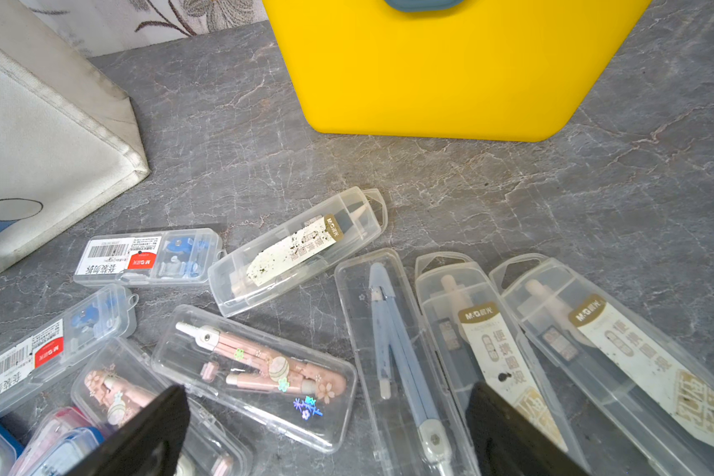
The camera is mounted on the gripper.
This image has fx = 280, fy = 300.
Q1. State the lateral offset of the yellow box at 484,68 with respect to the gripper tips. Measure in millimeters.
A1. Probably 96 mm to the right.

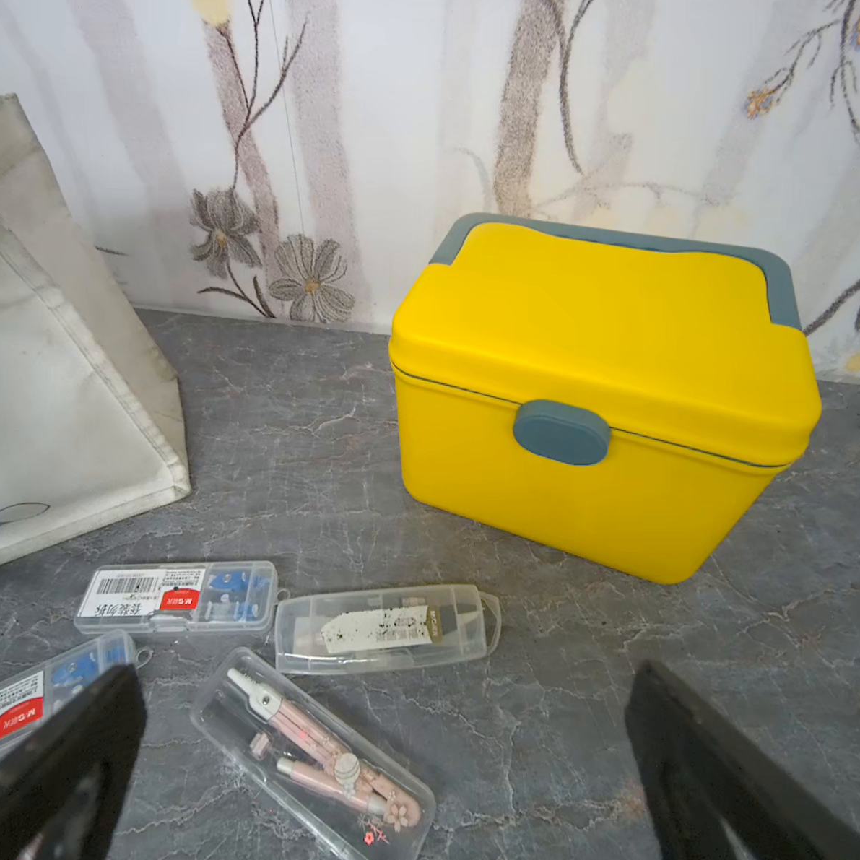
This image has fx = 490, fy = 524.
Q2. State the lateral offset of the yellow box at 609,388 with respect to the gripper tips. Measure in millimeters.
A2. Probably 111 mm to the right.

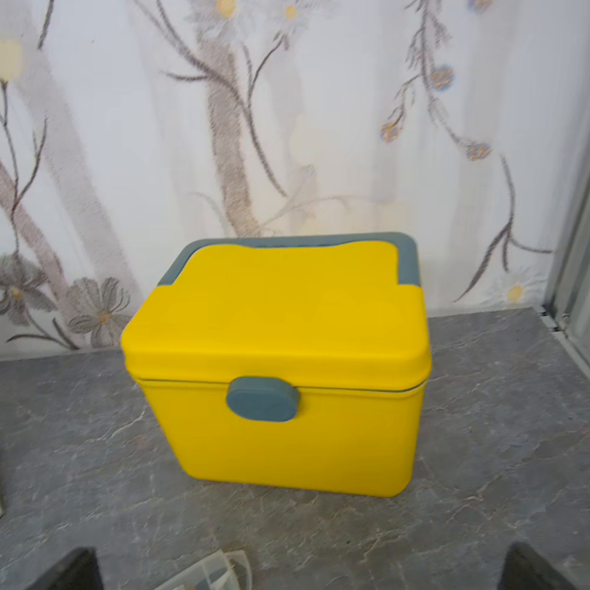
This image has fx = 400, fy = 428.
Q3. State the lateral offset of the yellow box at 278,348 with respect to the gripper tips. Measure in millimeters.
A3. Probably 10 mm to the left.

